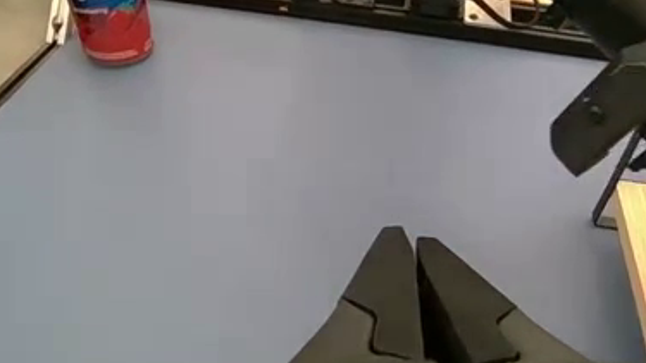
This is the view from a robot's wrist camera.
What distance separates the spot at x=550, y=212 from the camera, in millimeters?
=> 425
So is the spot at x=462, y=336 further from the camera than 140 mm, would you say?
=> no
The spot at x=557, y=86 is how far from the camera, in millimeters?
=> 539
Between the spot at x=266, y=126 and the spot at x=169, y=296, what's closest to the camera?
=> spot at x=169, y=296
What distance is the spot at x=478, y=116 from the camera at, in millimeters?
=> 505
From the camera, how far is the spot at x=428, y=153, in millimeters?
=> 469
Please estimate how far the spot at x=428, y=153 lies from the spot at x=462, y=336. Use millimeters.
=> 407
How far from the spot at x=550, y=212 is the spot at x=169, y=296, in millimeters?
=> 286
